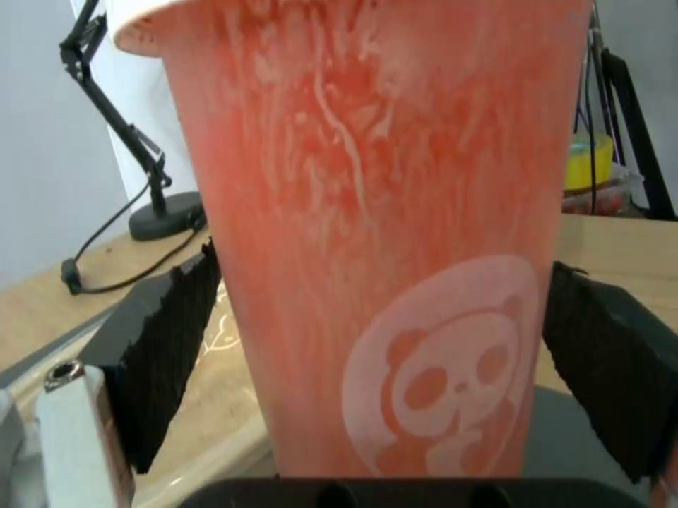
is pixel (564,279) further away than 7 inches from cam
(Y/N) N
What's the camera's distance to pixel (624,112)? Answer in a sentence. From the viewpoint of this photo, pixel (624,112) is 66 inches away.
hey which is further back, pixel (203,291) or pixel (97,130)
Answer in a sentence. Between pixel (203,291) and pixel (97,130), the object deeper in the scene is pixel (97,130).
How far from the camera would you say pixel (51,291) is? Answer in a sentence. From the viewpoint of this photo, pixel (51,291) is 19 inches away.
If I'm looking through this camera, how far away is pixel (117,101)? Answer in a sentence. The distance from the camera to pixel (117,101) is 35 inches.
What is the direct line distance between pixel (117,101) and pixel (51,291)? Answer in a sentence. Taking depth into account, pixel (117,101) and pixel (51,291) are 22 inches apart.
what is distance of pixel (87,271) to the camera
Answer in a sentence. The estimated depth of pixel (87,271) from the camera is 20 inches.
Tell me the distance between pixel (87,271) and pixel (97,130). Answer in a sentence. The actual distance between pixel (87,271) and pixel (97,130) is close to 23 inches.
